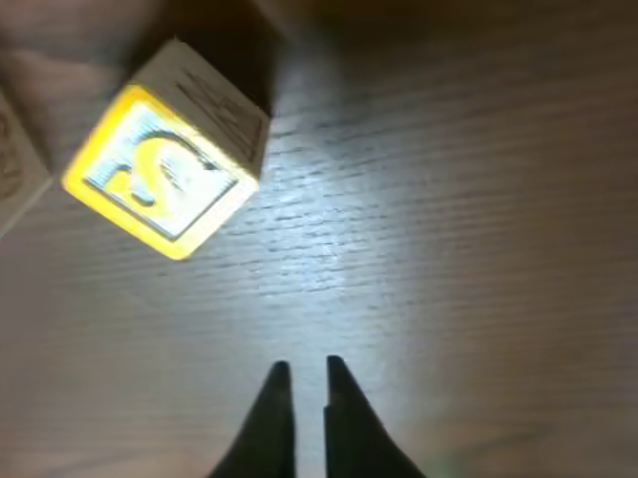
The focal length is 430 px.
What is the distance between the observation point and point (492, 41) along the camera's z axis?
97 millimetres

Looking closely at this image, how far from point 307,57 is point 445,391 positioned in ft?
0.469

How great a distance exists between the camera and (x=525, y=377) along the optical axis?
0.572 feet

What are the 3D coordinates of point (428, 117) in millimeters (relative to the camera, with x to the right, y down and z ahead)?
(27, -30, 108)

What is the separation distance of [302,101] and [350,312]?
7.7cm

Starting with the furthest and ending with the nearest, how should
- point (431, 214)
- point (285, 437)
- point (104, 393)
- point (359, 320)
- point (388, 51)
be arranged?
point (104, 393) > point (359, 320) > point (431, 214) > point (388, 51) > point (285, 437)

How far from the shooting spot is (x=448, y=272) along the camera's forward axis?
14.0cm

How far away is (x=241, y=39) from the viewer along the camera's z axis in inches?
3.78

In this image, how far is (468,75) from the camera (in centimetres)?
10.2

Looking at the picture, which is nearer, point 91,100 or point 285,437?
point 285,437

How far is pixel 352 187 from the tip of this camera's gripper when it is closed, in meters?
0.057

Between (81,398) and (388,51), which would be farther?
(81,398)

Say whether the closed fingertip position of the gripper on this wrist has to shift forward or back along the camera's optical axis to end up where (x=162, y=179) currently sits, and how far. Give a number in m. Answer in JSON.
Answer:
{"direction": "back", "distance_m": 0.018}

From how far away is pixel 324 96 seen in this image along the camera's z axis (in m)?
0.104

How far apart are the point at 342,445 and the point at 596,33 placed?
100 mm

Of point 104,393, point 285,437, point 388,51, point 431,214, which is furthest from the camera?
point 104,393

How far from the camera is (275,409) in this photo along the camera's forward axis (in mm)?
71

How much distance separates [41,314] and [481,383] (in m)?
0.171

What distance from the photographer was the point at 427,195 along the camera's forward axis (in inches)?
4.80

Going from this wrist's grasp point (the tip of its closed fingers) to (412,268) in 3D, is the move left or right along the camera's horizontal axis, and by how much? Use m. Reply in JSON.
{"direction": "right", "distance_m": 0.035}

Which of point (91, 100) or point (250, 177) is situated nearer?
point (250, 177)

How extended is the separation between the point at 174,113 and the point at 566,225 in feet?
0.371

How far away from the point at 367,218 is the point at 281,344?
6.4 cm

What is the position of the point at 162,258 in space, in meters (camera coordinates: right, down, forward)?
(-0.050, 0.006, 0.136)

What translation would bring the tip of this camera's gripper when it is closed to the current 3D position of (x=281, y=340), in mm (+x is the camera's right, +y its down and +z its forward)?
(-9, 4, 66)

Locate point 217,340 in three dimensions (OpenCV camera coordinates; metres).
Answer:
(-0.038, 0.038, 0.161)

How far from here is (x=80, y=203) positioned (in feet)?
0.403
